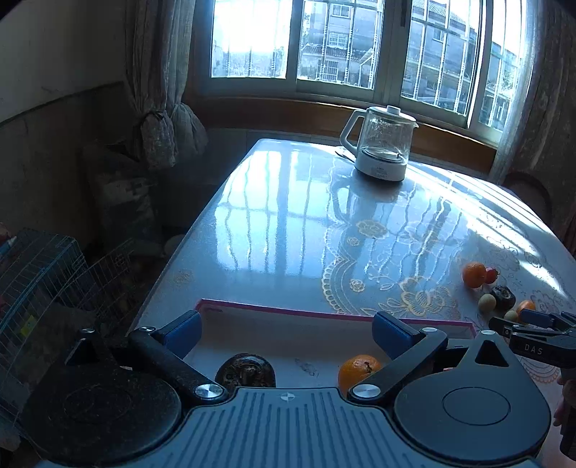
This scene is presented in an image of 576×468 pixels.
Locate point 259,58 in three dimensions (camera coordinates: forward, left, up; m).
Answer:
(1.030, 0.136, 0.904)

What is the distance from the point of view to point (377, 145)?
59.4 cm

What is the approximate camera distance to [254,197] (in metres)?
0.48

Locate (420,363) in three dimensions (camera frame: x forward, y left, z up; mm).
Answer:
(70, -40, -35)

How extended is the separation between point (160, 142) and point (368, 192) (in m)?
0.86

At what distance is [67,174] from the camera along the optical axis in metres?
1.02

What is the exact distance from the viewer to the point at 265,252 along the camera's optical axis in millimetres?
362

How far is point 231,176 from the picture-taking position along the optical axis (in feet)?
1.82

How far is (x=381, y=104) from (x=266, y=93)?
55.2cm

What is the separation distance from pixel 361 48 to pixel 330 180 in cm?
94.5

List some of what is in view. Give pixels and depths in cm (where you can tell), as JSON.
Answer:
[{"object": "wire cage", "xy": [40, 274]}, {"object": "white pink-rimmed tray", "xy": [324, 318], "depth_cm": 24.8}, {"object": "orange", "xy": [358, 369], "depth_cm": 19.7}, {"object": "dark wrinkled fruit", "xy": [246, 371], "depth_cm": 19.7}]

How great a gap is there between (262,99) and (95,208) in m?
1.07

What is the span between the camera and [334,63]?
1.05 m

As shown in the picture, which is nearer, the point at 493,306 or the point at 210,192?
the point at 493,306

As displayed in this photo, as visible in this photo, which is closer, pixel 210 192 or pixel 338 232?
pixel 338 232

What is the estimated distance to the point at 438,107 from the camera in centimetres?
104.8

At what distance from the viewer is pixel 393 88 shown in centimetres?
104.2

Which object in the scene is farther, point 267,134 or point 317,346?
point 267,134
